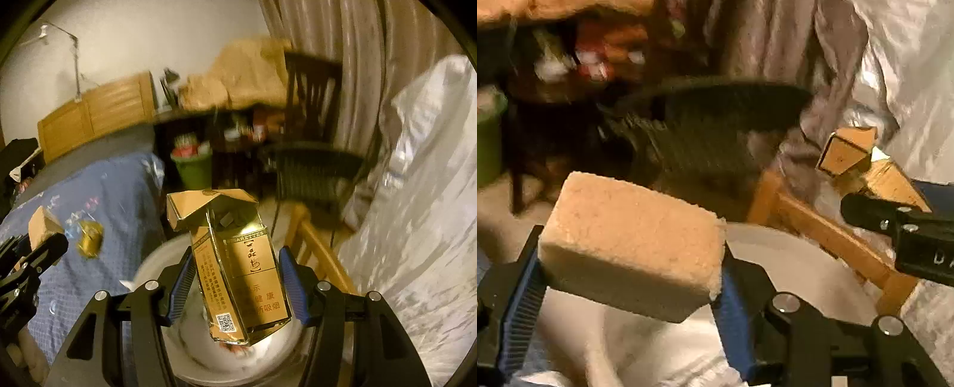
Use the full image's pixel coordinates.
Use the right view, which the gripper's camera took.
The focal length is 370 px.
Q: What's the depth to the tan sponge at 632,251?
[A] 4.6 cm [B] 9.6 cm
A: [B] 9.6 cm
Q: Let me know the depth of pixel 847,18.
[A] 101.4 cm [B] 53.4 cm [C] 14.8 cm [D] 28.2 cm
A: [A] 101.4 cm
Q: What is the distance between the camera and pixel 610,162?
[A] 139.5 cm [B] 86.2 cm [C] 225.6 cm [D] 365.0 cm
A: [A] 139.5 cm
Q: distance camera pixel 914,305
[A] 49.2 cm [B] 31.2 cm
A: [A] 49.2 cm
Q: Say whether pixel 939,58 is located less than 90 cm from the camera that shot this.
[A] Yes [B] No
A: [A] Yes
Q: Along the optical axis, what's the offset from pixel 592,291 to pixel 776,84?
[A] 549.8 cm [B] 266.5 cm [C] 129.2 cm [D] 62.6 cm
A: [D] 62.6 cm
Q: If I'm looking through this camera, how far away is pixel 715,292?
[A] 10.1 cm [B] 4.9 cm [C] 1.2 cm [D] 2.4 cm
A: [A] 10.1 cm
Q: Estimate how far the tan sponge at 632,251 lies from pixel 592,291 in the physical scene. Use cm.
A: 2.2 cm
